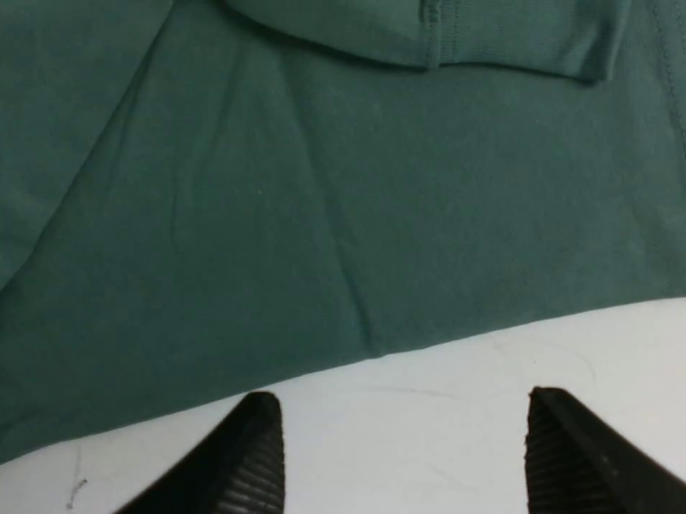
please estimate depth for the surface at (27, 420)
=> Looking through the camera, the surface at (27, 420) is about 27 cm away.
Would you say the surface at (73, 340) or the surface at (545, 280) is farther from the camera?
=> Between the surface at (73, 340) and the surface at (545, 280), the more distant from the lens is the surface at (73, 340).
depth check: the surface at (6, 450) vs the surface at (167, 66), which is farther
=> For the surface at (6, 450) versus the surface at (167, 66), the deeper object is the surface at (6, 450).
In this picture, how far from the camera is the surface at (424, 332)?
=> The distance from the camera to the surface at (424, 332) is 23 cm.
